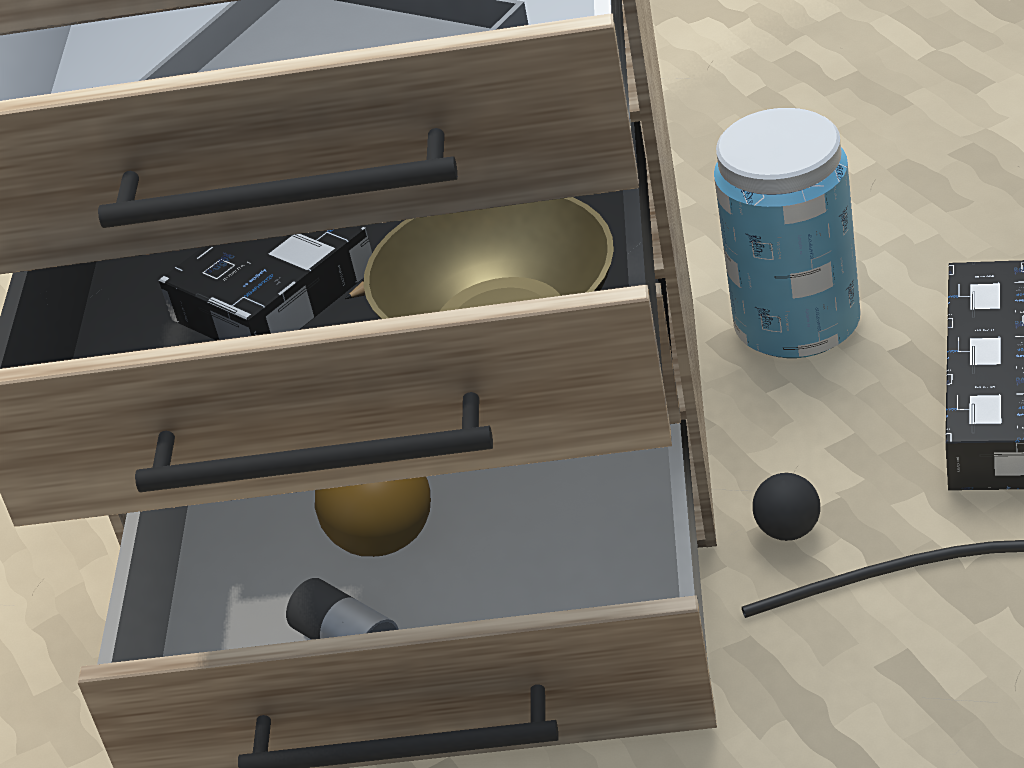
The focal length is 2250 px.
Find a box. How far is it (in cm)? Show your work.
Location: (265, 282)
Opposite edges: (165, 300), (363, 273)
Size in pixels = √((363 - 165)² + (300 - 273)²) = 200 px
True size ≈ 10.8 cm
Depth = focal length · true size / size in pixels = 2250 · 10.8 / 200 = 121.5 cm
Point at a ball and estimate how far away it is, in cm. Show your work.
Location: (786, 506)
Opposite edges: (752, 507), (820, 507)
Size in pixels = 820 - 752 = 68 px
True size ≈ 3.9 cm
Depth = focal length · true size / size in pixels = 2250 · 3.9 / 68 = 129.0 cm
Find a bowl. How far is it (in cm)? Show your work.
Location: (489, 258)
Opposite edges: (364, 272), (612, 240)
Size in pixels = √((612 - 364)² + (272 - 240)²) = 250 px
True size ≈ 13.0 cm
Depth = focal length · true size / size in pixels = 2250 · 13.0 / 250 = 117.0 cm
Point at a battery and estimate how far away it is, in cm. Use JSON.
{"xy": [331, 612], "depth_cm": 128.3}
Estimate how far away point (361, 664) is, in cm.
118.2
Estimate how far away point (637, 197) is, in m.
1.12
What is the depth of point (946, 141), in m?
1.61
